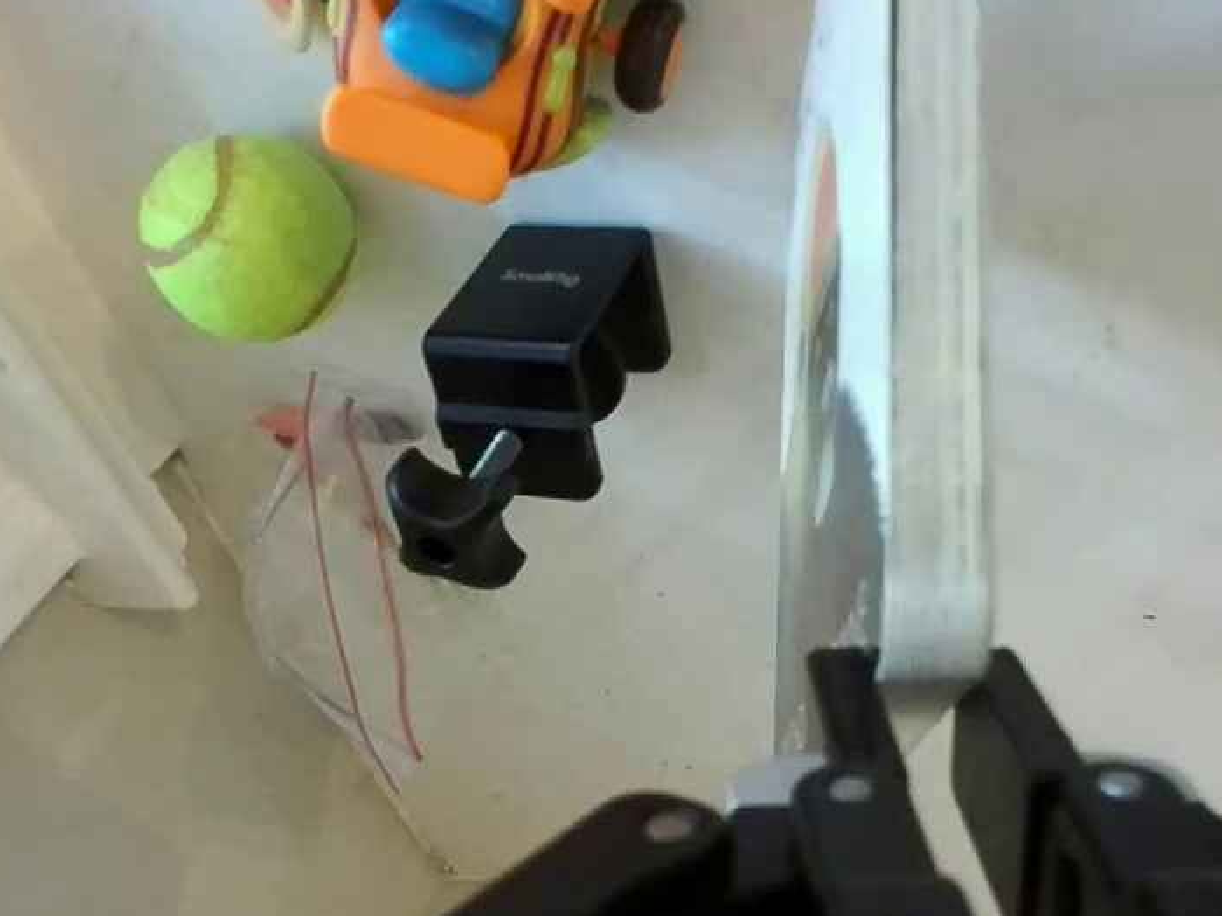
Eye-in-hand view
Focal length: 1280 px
Input: How broad is the tennis ball near column 247, row 235?
Output: 6.5 centimetres
Input: What depth does the camera see the black clamp near column 544, row 343 at?
Output: 36.1 centimetres
Input: Camera-wise, the tennis ball near column 247, row 235 or the orange toy car near column 471, row 62, which is closer?
Output: The orange toy car
